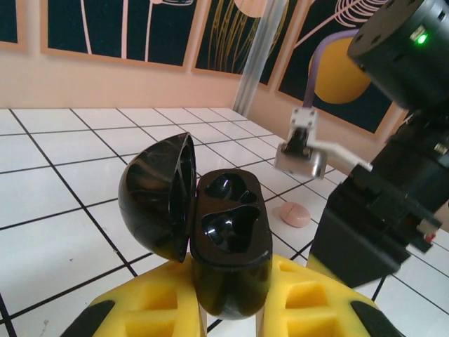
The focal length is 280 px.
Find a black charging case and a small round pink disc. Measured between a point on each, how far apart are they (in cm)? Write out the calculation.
Black charging case: at (165, 210), depth ≈ 6.1 cm
Small round pink disc: at (295, 215), depth ≈ 42.2 cm
Difference across the image ≈ 13.7 cm
Depth difference = 42.2 - 6.1 = 36.1 cm
Distance = √(difference across the image² + depth difference²) = √(13.7² + 36.1²) = 38.6 cm
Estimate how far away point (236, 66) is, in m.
0.850
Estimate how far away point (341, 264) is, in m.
0.193
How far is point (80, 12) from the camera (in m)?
0.488
